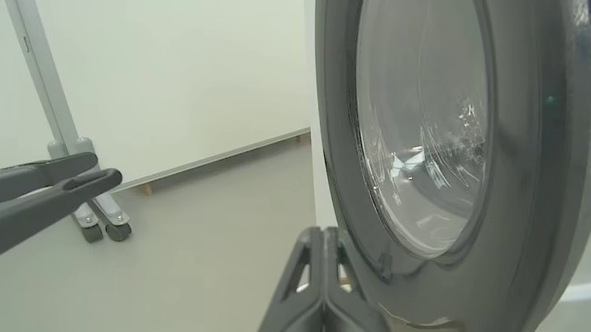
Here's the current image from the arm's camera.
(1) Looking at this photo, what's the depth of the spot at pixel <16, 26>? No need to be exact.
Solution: Around 40 inches.
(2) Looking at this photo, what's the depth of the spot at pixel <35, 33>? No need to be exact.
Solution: Around 41 inches.
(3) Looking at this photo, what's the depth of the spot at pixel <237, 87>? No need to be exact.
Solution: Around 48 inches.
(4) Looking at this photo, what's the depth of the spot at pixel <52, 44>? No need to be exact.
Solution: Around 41 inches.
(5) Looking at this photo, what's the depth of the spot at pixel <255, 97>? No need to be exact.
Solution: Around 50 inches.
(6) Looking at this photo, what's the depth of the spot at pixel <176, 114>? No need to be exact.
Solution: Around 46 inches.
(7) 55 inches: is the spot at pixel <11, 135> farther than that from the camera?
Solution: no
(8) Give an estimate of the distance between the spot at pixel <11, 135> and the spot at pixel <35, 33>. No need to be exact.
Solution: ~10 inches
